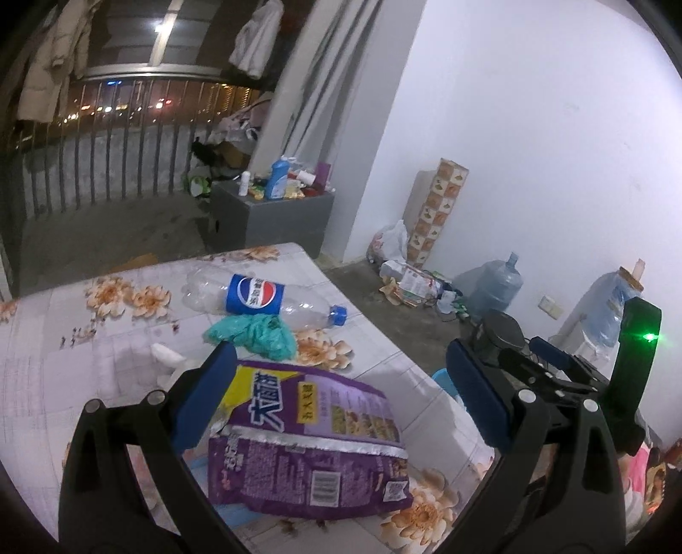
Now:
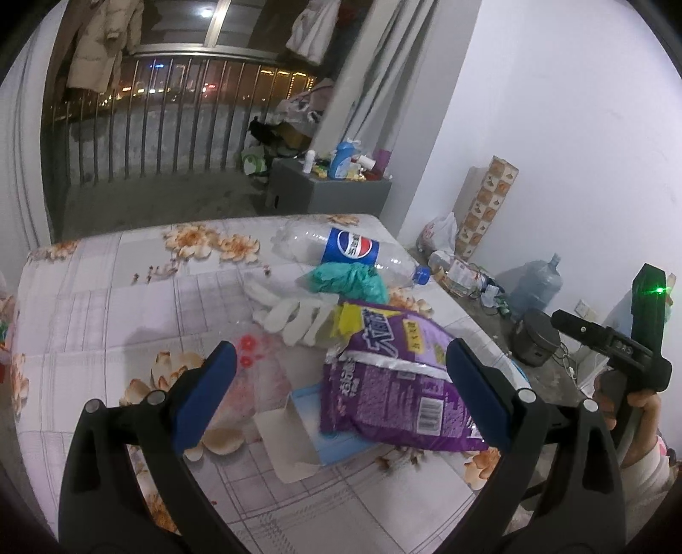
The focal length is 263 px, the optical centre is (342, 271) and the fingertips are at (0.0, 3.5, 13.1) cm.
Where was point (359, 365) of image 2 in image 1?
[242, 441]
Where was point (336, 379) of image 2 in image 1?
[221, 453]
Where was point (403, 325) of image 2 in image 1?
[298, 390]
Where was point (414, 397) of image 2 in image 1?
[306, 470]
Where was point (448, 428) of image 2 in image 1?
[348, 499]
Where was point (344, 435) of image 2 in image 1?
[234, 506]
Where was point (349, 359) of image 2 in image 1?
[232, 434]
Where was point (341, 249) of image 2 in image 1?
[242, 300]
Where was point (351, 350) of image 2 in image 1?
[233, 425]
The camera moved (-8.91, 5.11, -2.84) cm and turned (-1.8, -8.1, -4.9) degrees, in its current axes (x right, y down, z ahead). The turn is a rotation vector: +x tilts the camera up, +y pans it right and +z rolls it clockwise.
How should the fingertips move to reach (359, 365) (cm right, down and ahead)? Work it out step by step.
Same point in image 1: (242, 441)
Lens distortion: too large to triangulate
Depth by eye ≈ 22.8 cm
Right of the camera ≈ 1.5 cm
Down from the camera ≈ 8.6 cm
From the fingertips = (right, down, depth) − fingertips = (1.5, 8.6, 22.8) − (0.0, 3.5, 13.1) = (1.5, 5.1, 9.7) cm
Between the fingers? no
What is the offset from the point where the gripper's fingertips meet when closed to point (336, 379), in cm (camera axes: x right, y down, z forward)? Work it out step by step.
Same point in image 1: (221, 453)
Lens distortion: too large to triangulate
Depth by eye ≈ 21.7 cm
Right of the camera ≈ -0.5 cm
Down from the camera ≈ 9.5 cm
From the fingertips = (right, down, depth) − fingertips = (-0.5, 9.5, 21.7) − (0.0, 3.5, 13.1) = (-0.5, 6.0, 8.6) cm
Between the fingers? no
